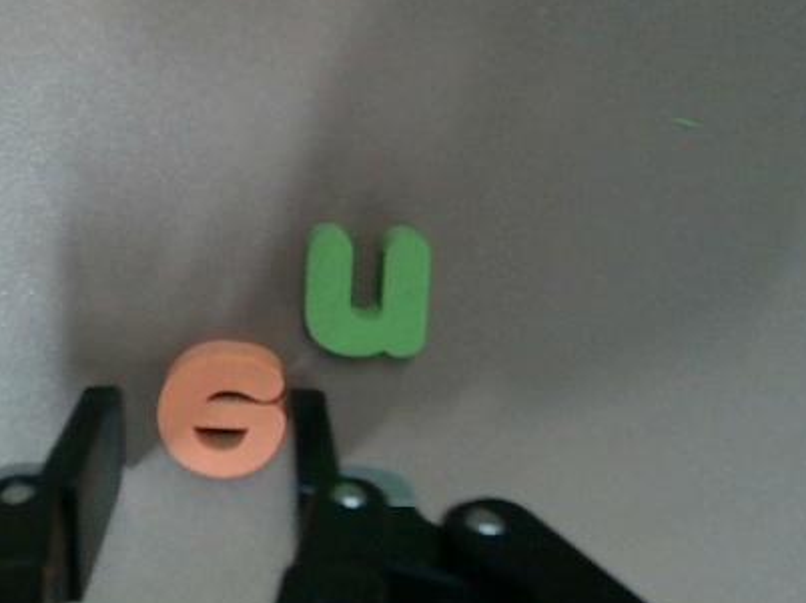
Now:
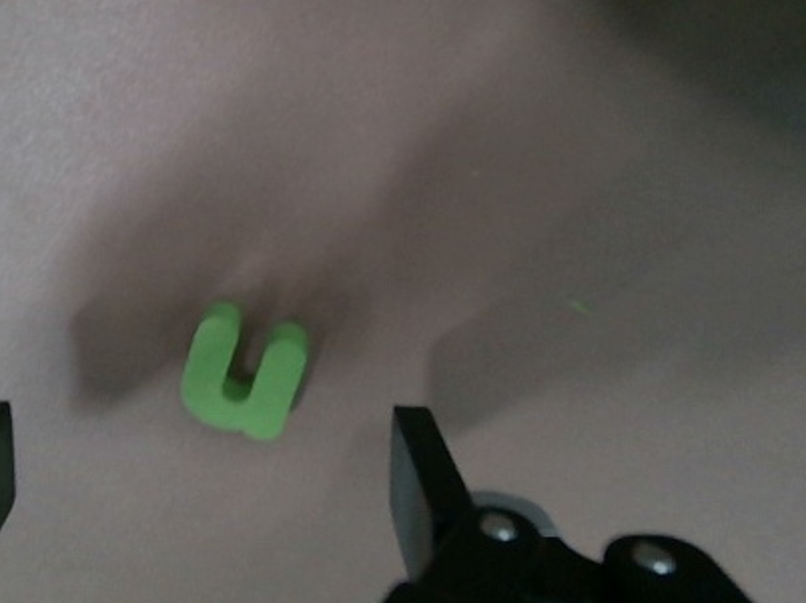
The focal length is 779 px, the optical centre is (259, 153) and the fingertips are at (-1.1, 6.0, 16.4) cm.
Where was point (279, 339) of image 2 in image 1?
[395, 245]
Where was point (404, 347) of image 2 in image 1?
[523, 214]
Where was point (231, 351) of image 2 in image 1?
[349, 272]
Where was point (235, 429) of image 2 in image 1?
[376, 352]
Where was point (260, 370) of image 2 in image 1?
[385, 282]
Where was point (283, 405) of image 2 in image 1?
[420, 312]
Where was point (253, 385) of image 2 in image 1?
[382, 300]
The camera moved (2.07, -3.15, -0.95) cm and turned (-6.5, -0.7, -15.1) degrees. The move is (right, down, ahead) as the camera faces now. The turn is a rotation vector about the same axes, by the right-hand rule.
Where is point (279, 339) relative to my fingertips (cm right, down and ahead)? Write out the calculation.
Match in image 1: (395, 245)
Lens distortion: small
With the camera's turn undone = (395, 245) rotated by (6.5, 0.7, 15.1) degrees = (386, 190)
Disparity in y = 190 − 339 = -149 px
Pixels from centre = 190 − 153 = 37 px
Depth = (focal length × move down − pixels from centre × move ahead) / disparity = (779 × (-3.15) − 37 × (-0.95)) / (-149) = (-2453.85 − (-35.15)) / (-149) = -2418.7 / (-149) = 16.2 cm
Right of the camera = (x − centre x) × depth / focal length = (279 − 259) × 16.2 / 779 = 0.4 cm
Down from the camera = (y − centre y) × depth / focal length = (339 − 153) × 16.2 / 779 = 3.9 cm
From the fingertips = (right, down, depth) − fingertips = (0.4, 3.9, 16.2) − (-1.1, 6.0, 16.4) = (1.5, -2.1, -0.2) cm
Between the fingers? no
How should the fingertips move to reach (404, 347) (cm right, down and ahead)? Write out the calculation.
Match in image 1: (523, 214)
Lens distortion: small
With the camera's turn undone = (523, 214) rotated by (6.5, 0.7, 15.1) degrees = (518, 194)
Disparity in y = 194 − 347 = -153 px
Pixels from centre = 194 − 153 = 41 px
Depth = (focal length × move down − pixels from centre × move ahead) / disparity = (779 × (-3.15) − 41 × (-0.95)) / (-153) = (-2453.85 − (-38.95)) / (-153) = -2414.9 / (-153) = 15.8 cm
Right of the camera = (x − centre x) × depth / focal length = (404 − 259) × 15.8 / 779 = 2.9 cm
Down from the camera = (y − centre y) × depth / focal length = (347 − 153) × 15.8 / 779 = 3.9 cm
From the fingertips = (right, down, depth) − fingertips = (2.9, 3.9, 15.8) − (-1.1, 6.0, 16.4) = (4.0, -2.1, -0.6) cm
Between the fingers? no
